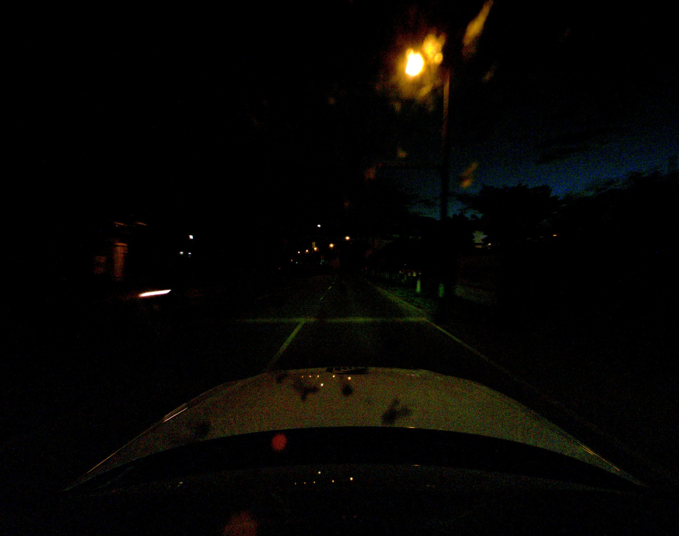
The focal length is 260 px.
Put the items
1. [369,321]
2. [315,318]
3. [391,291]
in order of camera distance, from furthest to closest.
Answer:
[391,291]
[315,318]
[369,321]

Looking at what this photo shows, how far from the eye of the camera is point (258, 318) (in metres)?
7.86

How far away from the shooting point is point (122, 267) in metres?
13.8

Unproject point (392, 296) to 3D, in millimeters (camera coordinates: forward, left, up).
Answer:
(13279, -2707, -1459)

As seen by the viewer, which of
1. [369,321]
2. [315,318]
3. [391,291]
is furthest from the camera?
[391,291]

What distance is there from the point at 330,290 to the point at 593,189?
19658mm

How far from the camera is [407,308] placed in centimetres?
958

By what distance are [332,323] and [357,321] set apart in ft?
2.23

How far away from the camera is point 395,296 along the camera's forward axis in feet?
42.5

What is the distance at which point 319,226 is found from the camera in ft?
137

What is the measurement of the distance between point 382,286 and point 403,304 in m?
8.43

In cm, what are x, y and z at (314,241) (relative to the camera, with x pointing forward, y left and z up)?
(5042, 470, 493)

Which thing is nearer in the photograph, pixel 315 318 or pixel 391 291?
pixel 315 318

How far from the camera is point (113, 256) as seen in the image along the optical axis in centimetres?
1405

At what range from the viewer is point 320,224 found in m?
41.4

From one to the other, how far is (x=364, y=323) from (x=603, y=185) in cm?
2207

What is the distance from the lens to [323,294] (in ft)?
47.9

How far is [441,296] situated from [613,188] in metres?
16.3

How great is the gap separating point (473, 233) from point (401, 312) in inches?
1453

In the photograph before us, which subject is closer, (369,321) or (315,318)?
(369,321)

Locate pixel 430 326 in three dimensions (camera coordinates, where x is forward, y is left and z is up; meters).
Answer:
(6.65, -2.34, -1.48)

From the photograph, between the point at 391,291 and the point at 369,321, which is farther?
the point at 391,291

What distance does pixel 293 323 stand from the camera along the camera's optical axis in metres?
7.10
